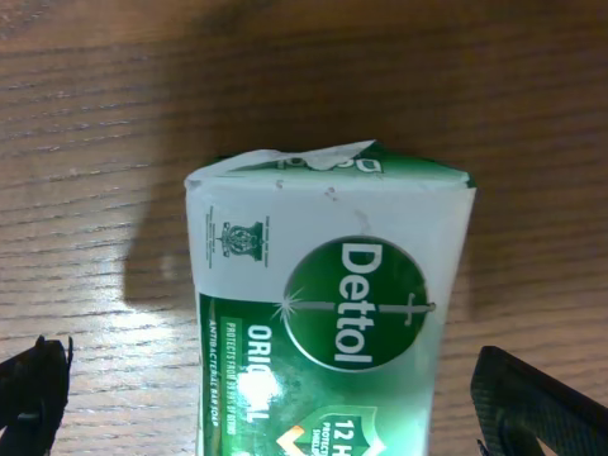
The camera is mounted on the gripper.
| left/right shift for the green Dettol soap pack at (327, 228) | right: 0.011 meters |
| Fingers up or down in cam image for the green Dettol soap pack | up |
| depth to the green Dettol soap pack | 0.075 meters |
